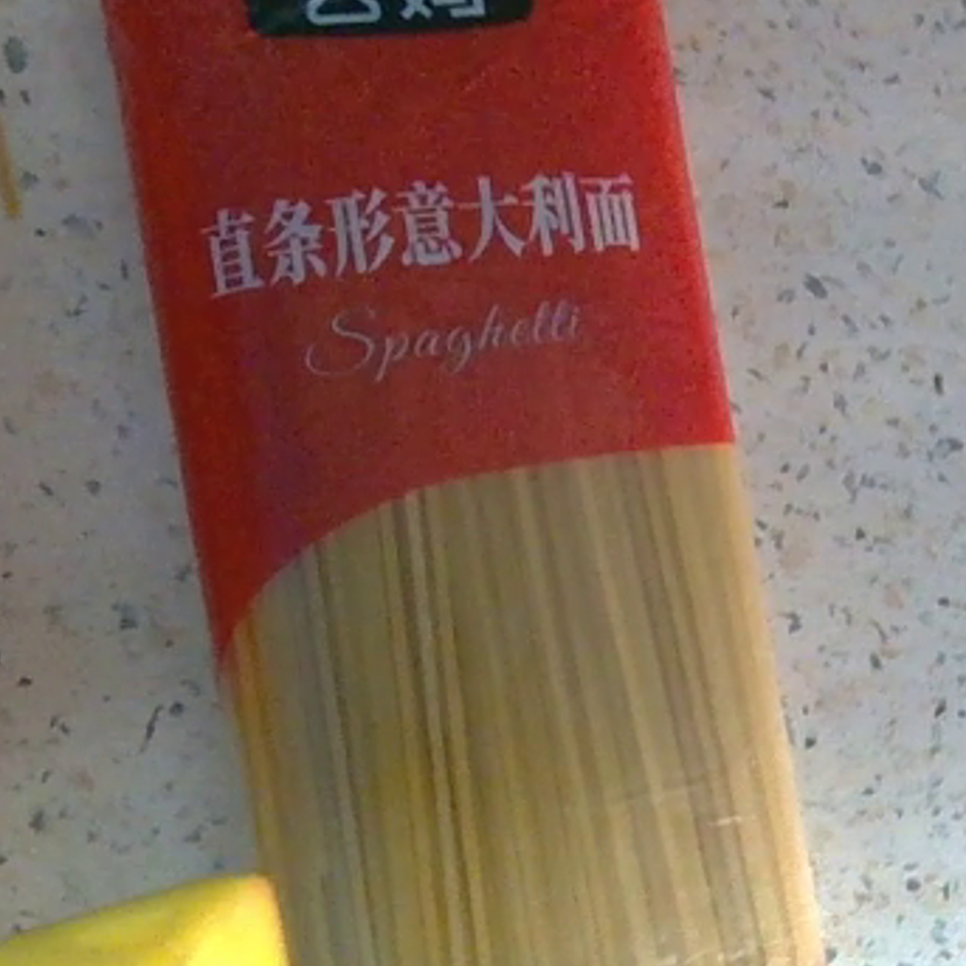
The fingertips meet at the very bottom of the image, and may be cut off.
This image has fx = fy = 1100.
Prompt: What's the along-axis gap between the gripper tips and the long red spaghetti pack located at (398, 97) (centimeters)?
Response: 9.8

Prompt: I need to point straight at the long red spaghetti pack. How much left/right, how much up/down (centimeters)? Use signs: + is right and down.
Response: -3.7, -5.8

